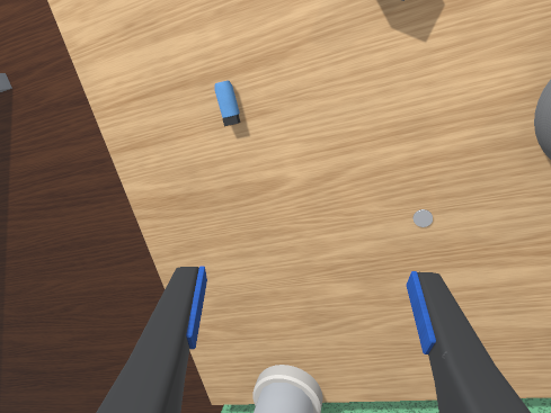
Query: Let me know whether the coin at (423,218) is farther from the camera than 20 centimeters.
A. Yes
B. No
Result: A
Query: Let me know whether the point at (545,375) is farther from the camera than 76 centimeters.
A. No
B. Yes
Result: A
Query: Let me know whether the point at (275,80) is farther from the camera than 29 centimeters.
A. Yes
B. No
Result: A
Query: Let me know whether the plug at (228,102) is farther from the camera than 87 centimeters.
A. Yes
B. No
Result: B
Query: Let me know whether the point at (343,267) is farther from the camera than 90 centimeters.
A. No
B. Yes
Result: A
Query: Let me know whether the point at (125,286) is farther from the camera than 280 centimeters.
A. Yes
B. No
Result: B
